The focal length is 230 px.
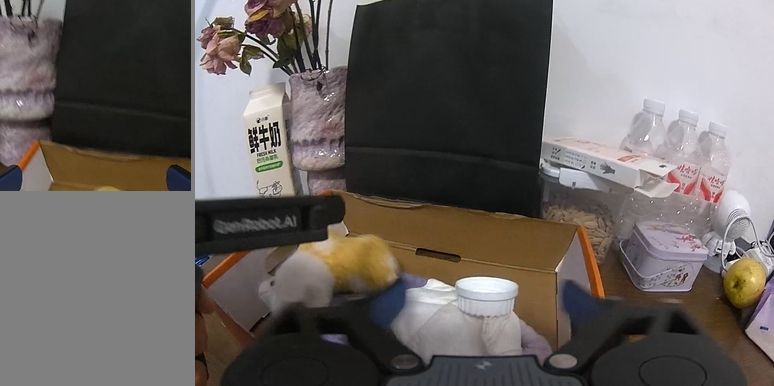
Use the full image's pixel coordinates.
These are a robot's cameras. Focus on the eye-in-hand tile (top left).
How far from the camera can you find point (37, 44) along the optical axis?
295 mm

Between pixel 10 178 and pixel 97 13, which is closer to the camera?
pixel 10 178

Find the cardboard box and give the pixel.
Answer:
(126, 167)

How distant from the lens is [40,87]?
0.312 meters

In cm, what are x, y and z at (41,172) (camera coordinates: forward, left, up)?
(29.2, 7.4, -10.5)

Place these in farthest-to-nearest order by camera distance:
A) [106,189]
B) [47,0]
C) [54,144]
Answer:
[47,0] > [54,144] > [106,189]

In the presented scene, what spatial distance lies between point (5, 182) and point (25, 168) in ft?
0.487

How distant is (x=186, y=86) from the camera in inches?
11.27

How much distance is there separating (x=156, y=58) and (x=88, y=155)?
15.9 centimetres

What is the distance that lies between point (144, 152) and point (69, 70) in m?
0.155

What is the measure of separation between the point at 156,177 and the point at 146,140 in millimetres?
56

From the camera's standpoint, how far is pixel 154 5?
27.1 cm

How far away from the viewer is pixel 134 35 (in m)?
0.283

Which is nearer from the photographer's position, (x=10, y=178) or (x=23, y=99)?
(x=10, y=178)

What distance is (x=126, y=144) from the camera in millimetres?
312

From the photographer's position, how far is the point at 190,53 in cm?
27.5

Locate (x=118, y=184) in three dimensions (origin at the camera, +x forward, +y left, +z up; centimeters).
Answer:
(31.2, -3.4, -13.0)

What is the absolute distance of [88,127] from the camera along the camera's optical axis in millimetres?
314
